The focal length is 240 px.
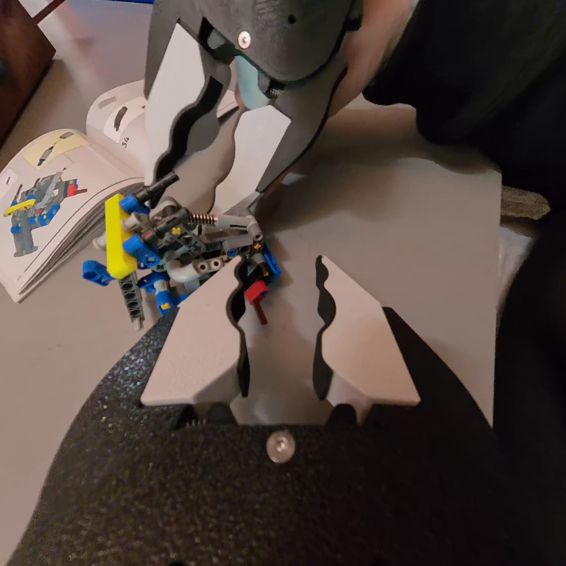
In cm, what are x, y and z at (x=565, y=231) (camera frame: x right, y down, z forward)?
(19.1, -3.5, 16.1)

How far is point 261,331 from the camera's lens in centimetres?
15.7

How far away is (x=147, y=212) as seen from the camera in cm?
12.5

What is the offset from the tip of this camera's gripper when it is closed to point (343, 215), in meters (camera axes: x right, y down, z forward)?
(0.047, -0.038, 0.032)

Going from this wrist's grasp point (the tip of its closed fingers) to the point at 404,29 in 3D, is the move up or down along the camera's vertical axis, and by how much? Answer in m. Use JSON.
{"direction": "up", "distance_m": 0.130}

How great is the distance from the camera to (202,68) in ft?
0.40

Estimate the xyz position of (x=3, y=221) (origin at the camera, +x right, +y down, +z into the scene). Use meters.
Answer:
(-0.227, -0.050, 0.193)

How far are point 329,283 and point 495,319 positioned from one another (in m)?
0.12

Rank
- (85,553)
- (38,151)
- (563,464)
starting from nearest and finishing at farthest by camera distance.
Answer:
(85,553) → (563,464) → (38,151)

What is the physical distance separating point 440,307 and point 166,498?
6.63 inches

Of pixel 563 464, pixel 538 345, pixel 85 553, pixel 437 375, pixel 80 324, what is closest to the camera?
pixel 85 553

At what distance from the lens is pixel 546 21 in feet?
0.40

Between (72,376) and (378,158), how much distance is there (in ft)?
0.92

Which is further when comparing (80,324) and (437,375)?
(80,324)

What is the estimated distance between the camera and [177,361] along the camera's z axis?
0.07 metres

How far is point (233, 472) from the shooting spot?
0.05 metres

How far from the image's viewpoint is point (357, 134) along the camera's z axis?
21.4 centimetres

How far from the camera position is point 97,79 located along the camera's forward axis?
0.887ft

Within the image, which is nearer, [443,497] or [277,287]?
[443,497]

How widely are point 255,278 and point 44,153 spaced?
22.3 cm

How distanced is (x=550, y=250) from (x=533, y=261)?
1.0cm

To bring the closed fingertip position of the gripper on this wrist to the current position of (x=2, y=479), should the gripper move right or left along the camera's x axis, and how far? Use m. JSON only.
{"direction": "left", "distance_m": 0.161}

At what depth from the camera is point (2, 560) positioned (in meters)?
0.12

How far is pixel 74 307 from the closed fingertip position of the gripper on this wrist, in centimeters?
15.6

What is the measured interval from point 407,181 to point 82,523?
23.8 cm

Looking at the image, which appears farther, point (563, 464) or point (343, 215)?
point (343, 215)

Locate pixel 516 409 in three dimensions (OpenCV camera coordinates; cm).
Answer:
(12.5, 6.8, 12.7)
